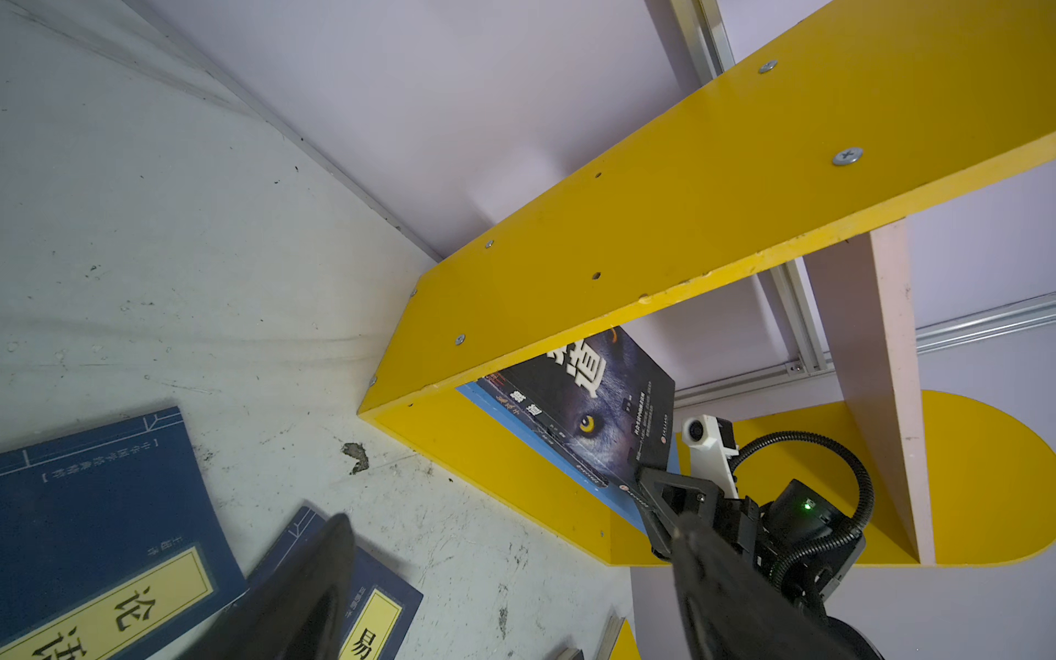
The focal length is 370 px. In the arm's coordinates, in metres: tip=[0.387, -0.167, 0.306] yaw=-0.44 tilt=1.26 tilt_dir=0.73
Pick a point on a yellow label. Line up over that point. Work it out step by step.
Yellow label: at (93, 631)
Where the gripper would land: (184, 580)
Gap right in the image ≈ -0.030 m
Gap up in the image ≈ -0.022 m
Image right, in the arm's axes = (cos(yaw), sin(yaw)) = (cos(-0.44), sin(-0.44)) = (0.905, -0.426)
Image up, in the arm's axes = (-sin(yaw), cos(yaw)) = (0.426, 0.905)
Move = gap right * image right + gap up * image up = -0.030 * (0.905, -0.426) + (-0.022) * (0.426, 0.905) = (-0.037, -0.007) m
Goal = tip + move = (0.387, -0.167) + (-0.037, -0.007) = (0.350, -0.174) m
Distance to move = sqrt((-0.037)^2 + (-0.007)^2) = 0.038 m
Lined up before moving (within 0.02 m)? 0.038 >= 0.02, so no
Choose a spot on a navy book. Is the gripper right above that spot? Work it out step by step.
Navy book: at (119, 567)
Where the gripper would land: (184, 580)
Gap right in the image ≈ -0.033 m
Gap up in the image ≈ 0.006 m
Image right, in the arm's axes = (cos(yaw), sin(yaw)) = (cos(-0.44), sin(-0.44)) = (0.905, -0.426)
Image up, in the arm's axes = (-sin(yaw), cos(yaw)) = (0.426, 0.905)
Move = gap right * image right + gap up * image up = -0.033 * (0.905, -0.426) + 0.006 * (0.426, 0.905) = (-0.027, 0.019) m
Goal = tip + move = (0.387, -0.167) + (-0.027, 0.019) = (0.360, -0.148) m
Distance to move = sqrt((-0.027)^2 + 0.019^2) = 0.033 m
Lined up (within 0.02 m)? 0.033 >= 0.02, so no
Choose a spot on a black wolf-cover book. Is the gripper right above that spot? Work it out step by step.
Black wolf-cover book: at (592, 395)
Where the gripper would land: (184, 580)
Gap right in the image ≈ 0.225 m
Gap up in the image ≈ 0.142 m
Image right, in the arm's axes = (cos(yaw), sin(yaw)) = (cos(-0.44), sin(-0.44)) = (0.905, -0.426)
Image up, in the arm's axes = (-sin(yaw), cos(yaw)) = (0.426, 0.905)
Move = gap right * image right + gap up * image up = 0.225 * (0.905, -0.426) + 0.142 * (0.426, 0.905) = (0.264, 0.033) m
Goal = tip + move = (0.387, -0.167) + (0.264, 0.033) = (0.651, -0.134) m
Distance to move = sqrt(0.264^2 + 0.033^2) = 0.266 m
Lined up (within 0.02 m)? 0.266 >= 0.02, so no
